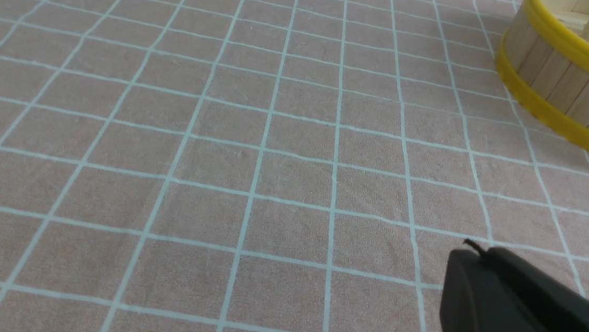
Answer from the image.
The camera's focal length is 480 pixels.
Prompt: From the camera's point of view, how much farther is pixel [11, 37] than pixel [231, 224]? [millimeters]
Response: 83 millimeters.

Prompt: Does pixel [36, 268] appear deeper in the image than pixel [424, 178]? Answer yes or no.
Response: No.

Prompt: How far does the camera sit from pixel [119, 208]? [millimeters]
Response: 247 millimeters.

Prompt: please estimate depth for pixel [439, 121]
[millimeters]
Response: 363 millimeters.

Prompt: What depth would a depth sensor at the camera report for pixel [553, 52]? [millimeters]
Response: 371 millimeters.

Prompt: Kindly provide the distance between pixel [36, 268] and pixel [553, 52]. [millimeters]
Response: 377 millimeters.

